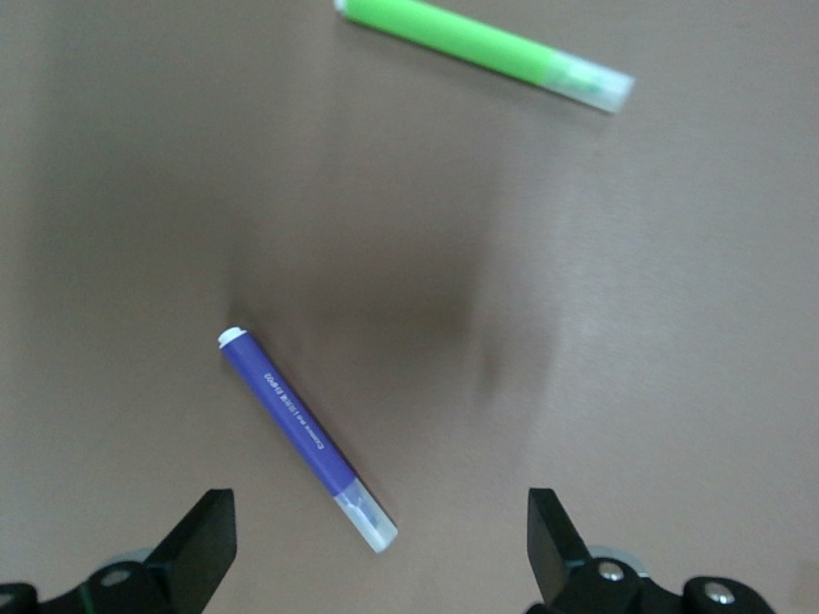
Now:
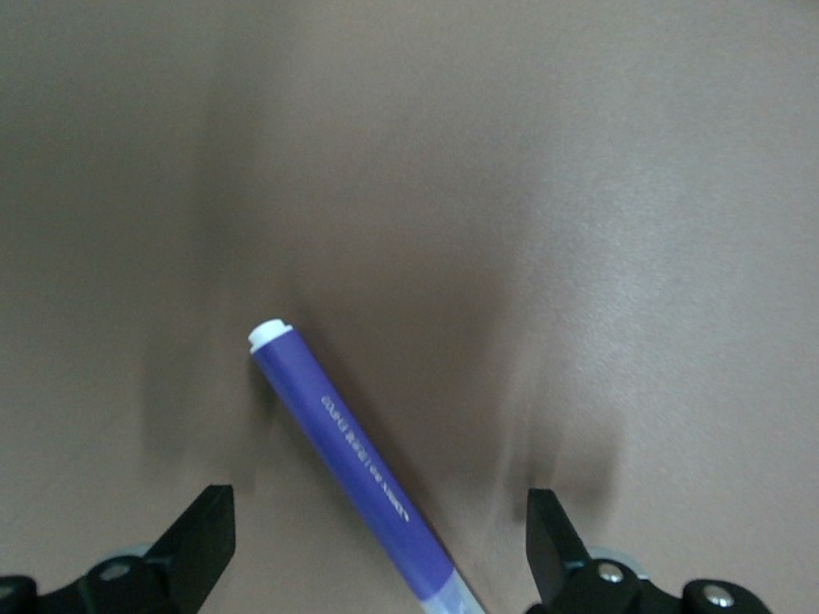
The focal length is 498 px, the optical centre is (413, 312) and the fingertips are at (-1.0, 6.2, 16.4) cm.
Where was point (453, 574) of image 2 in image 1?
[355, 481]
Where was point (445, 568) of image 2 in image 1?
[350, 477]
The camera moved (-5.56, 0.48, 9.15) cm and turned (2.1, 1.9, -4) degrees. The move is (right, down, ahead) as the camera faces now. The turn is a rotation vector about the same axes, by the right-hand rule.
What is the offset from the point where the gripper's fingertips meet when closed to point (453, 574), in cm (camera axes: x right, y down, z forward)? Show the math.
Same point in image 1: (355, 481)
Lens distortion: small
Without the rotation = (355, 481) rotated by (-2.1, -1.9, 4) degrees = (325, 497)
Disparity in x = 325 - 453 = -128 px
Pixels from centre = 325 - 413 = -88 px
Depth = (focal length × move right - pixels from centre × move ahead) / disparity = (498 × (-5.56) - (-88) × 9.15) / (-128) = (-2768.88 - (-805.2)) / (-128) = -1963.68 / (-128) = 15.3 cm
Right of the camera = (x - centre x) × depth / focal length = (453 - 413) × 15.3 / 498 = 1.2 cm
Down from the camera = (y - centre y) × depth / focal length = (574 - 312) × 15.3 / 498 = 8.0 cm
From the fingertips = (right, down, depth) - fingertips = (1.2, 8.0, 15.3) - (-1.0, 6.2, 16.4) = (2.2, 1.8, -1.1) cm
Would closing now pinch that exact spot? no
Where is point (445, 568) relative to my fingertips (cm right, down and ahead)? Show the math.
Same point in image 1: (350, 477)
Lens distortion: small
Without the rotation = (350, 477) rotated by (-2.1, -1.9, 4) degrees = (320, 493)
Disparity in x = 320 - 445 = -125 px
Pixels from centre = 320 - 413 = -93 px
Depth = (focal length × move right - pixels from centre × move ahead) / disparity = (498 × (-5.56) - (-93) × 9.15) / (-125) = (-2768.88 - (-850.95)) / (-125) = -1917.93 / (-125) = 15.3 cm
Right of the camera = (x - centre x) × depth / focal length = (445 - 413) × 15.3 / 498 = 1.0 cm
Down from the camera = (y - centre y) × depth / focal length = (568 - 312) × 15.3 / 498 = 7.9 cm
From the fingertips = (right, down, depth) - fingertips = (1.0, 7.9, 15.3) - (-1.0, 6.2, 16.4) = (2.0, 1.7, -1.1) cm
Would closing now pinch that exact spot? maybe
